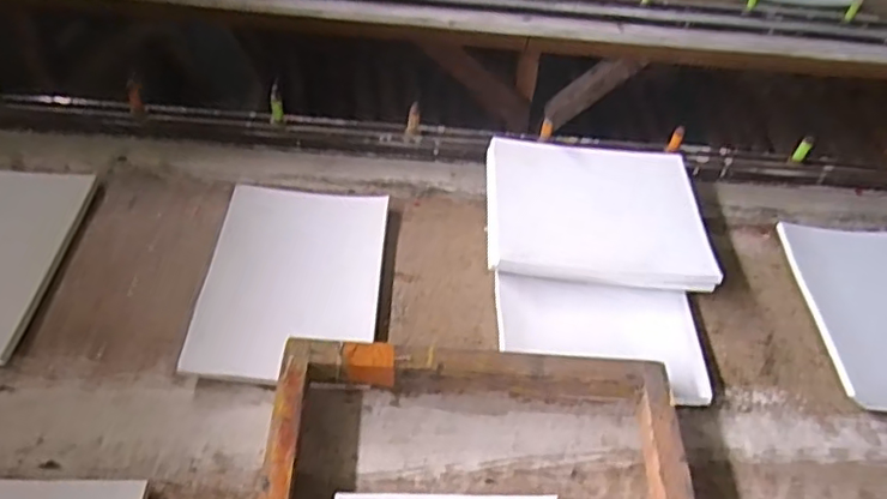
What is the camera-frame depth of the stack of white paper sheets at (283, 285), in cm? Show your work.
Opposite edges: (196, 301), (379, 301)
Physical span across the line of sight: about 21.2 cm
Apparent span = 379 - 196 = 183 px
Focal length: about 680 px
Distance = focal length * physical span / apparent span = 680 * 21.2 / 183 = 78.8 cm
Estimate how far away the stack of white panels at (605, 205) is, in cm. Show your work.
Opposite edges: (486, 205), (705, 226)
Physical span across the line of sight: about 28.5 cm
Apparent span = sqrt((705 - 486)^2 + (226 - 205)^2) = 220 px
Distance = focal length * physical span / apparent span = 680 * 28.5 / 220 = 88.1 cm
